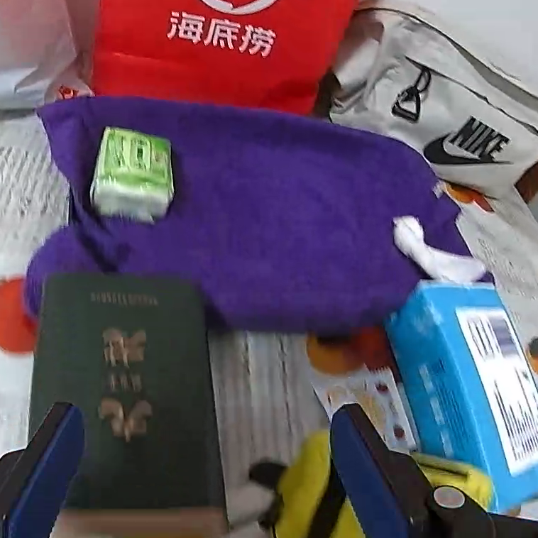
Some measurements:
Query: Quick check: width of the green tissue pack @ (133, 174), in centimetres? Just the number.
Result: 5.7
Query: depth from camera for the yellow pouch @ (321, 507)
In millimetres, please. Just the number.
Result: 178
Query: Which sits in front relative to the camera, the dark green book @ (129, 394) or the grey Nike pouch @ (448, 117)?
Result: dark green book
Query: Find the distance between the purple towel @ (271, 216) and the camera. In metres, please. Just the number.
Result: 0.342
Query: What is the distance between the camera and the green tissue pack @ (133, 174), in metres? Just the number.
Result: 0.289
